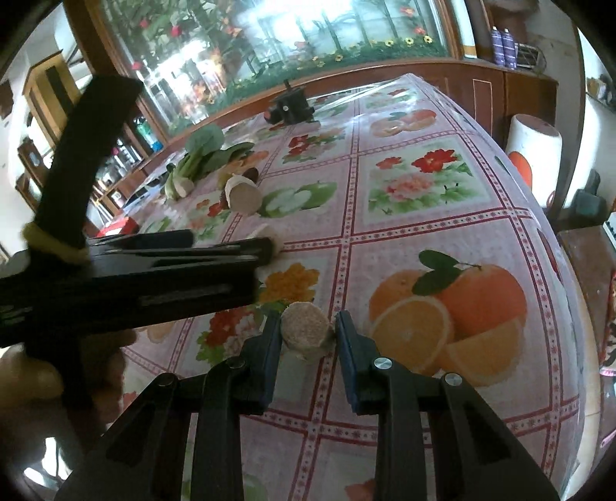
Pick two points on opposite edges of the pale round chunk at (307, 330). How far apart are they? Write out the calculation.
Real size ≈ 2.9 cm
Endpoints: (307, 301), (307, 359)
Size in the image = 359 − 301 = 58 px
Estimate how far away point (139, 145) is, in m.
1.249
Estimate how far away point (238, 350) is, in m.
0.144
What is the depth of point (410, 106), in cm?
26.0
